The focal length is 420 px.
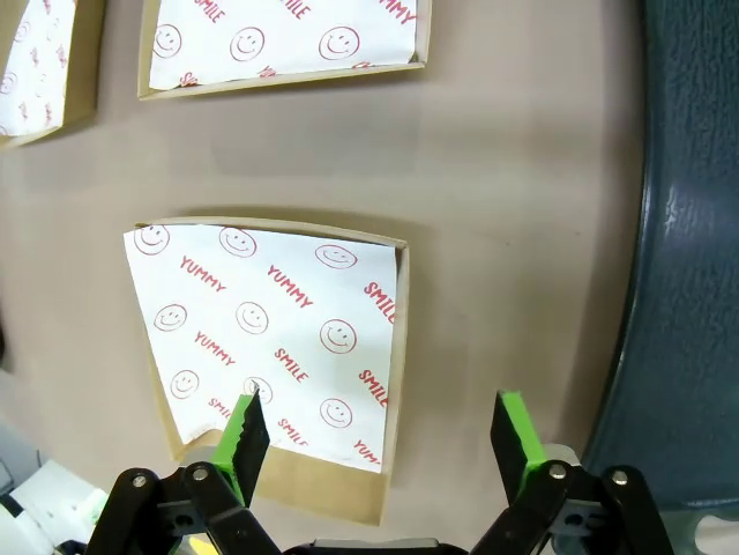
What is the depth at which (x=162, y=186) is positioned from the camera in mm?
204

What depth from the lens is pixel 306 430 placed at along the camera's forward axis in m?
0.221

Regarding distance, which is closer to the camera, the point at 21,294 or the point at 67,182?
the point at 67,182

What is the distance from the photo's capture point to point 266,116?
0.587ft

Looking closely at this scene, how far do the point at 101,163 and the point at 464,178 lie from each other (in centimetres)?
21.2

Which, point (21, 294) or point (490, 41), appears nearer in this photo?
point (490, 41)

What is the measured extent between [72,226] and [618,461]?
0.358 m

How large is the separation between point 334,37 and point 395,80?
0.033 meters

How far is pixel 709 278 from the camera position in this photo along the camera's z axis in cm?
13.8

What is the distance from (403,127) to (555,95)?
6.5 centimetres

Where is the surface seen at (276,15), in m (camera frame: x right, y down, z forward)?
(-0.043, -0.123, 0.159)

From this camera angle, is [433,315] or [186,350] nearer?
[433,315]

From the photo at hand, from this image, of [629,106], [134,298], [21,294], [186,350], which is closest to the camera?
[629,106]

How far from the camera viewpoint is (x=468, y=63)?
15.1 cm

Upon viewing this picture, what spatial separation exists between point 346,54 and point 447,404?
0.166 m

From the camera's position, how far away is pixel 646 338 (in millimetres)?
154

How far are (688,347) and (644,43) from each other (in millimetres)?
133

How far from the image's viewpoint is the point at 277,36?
0.161 meters

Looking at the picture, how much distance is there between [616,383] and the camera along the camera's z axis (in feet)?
0.533

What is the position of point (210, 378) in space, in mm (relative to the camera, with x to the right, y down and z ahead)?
(-90, 51, 220)

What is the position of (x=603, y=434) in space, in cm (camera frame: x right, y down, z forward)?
(11.1, 7.0, 17.0)

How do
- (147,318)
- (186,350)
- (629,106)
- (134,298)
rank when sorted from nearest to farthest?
(629,106) < (147,318) < (186,350) < (134,298)

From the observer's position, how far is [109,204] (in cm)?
21.8
